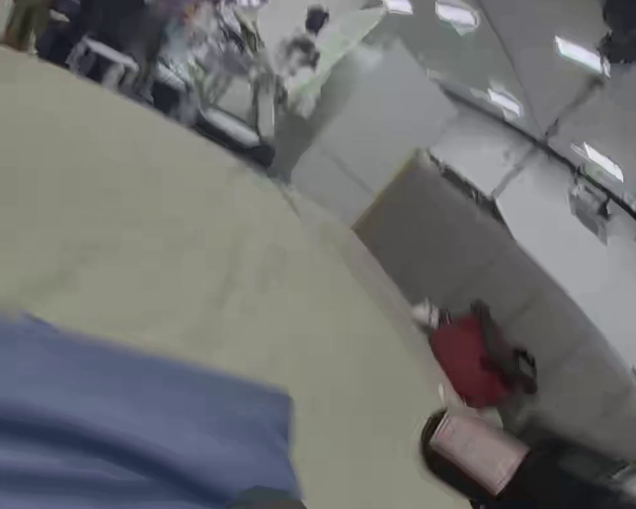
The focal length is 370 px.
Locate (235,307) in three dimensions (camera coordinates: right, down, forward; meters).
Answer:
(-0.086, 0.054, 0.375)

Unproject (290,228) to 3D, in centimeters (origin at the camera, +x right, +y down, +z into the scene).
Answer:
(-5.7, -5.6, 78.6)

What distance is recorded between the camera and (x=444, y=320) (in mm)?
918

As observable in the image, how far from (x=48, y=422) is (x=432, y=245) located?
1091mm

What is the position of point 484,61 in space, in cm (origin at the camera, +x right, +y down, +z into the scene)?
(378.3, -446.6, 729.9)

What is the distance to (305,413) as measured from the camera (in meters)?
0.314

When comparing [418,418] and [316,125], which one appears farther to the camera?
[316,125]

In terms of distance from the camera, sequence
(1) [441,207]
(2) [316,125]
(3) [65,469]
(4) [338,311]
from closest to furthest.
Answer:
1. (3) [65,469]
2. (4) [338,311]
3. (1) [441,207]
4. (2) [316,125]

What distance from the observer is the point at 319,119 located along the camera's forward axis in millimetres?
3337

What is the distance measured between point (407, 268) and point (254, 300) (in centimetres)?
80.4

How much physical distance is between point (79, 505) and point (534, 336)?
3.157 ft

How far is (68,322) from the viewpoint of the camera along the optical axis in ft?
0.668

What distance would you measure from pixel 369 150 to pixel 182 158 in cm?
296.1

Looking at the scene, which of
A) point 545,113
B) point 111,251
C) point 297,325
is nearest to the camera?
point 111,251

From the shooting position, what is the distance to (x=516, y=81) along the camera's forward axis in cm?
747.0

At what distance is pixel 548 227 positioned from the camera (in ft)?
18.056

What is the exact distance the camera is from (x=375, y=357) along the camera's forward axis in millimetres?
556

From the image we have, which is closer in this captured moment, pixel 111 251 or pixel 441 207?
pixel 111 251

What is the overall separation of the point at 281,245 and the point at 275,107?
271.4 centimetres

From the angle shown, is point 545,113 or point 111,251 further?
point 545,113

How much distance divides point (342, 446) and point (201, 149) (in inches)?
29.15

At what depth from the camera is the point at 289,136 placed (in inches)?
141.58

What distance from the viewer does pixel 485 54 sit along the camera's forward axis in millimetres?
7191
